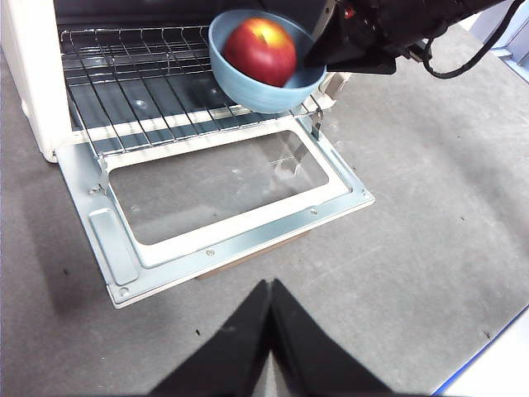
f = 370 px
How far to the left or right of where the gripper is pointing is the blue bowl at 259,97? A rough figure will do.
11 mm to the left or so.

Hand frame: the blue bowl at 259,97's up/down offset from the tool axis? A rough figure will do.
Nudge it 37 mm up.

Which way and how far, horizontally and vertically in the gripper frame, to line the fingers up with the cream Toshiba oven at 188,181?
You'd move 94 mm to the left and 58 mm down.

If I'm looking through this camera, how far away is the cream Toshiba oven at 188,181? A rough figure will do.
The depth is 420 mm.

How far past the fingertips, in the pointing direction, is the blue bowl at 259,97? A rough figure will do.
The blue bowl at 259,97: 262 mm.

